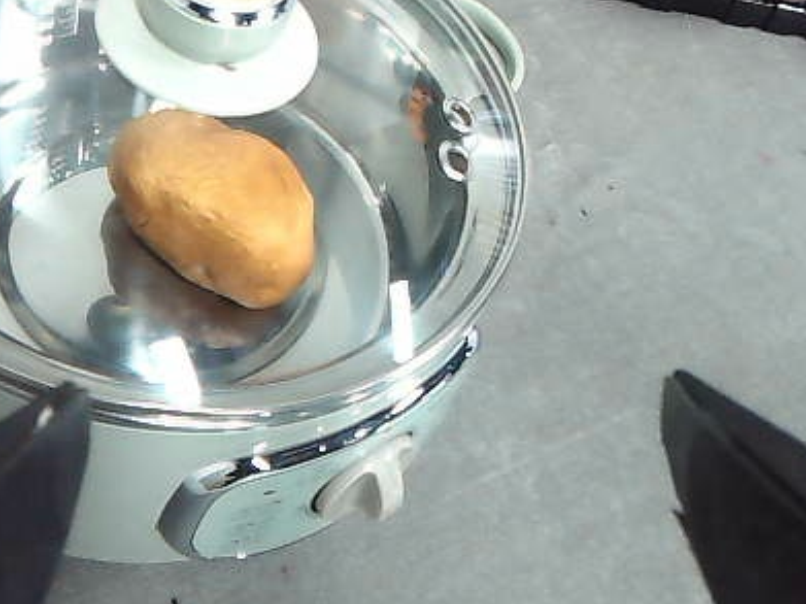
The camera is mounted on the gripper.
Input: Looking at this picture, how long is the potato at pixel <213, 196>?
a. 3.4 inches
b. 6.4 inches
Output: a. 3.4 inches
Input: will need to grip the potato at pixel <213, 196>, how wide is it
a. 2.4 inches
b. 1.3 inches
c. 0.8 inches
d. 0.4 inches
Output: a. 2.4 inches
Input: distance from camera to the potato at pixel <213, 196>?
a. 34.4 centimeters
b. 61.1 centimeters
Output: a. 34.4 centimeters
